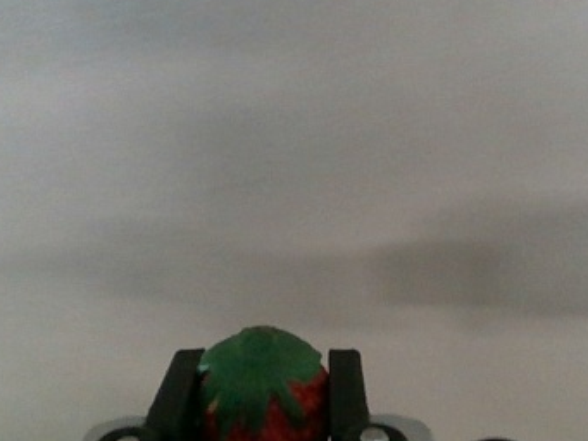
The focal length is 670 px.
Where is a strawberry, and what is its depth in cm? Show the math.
Pixel: (262, 376)
Edge pixels: (202, 408), (326, 408)
Apparent size = 326 - 202 = 124 px
Physical size ~ 2.5 cm
Depth = focal length * physical size / apparent size = 670 * 2.5 / 124 = 13.5 cm
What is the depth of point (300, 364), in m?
0.141
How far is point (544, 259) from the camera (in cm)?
19.3
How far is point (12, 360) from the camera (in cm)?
26.5
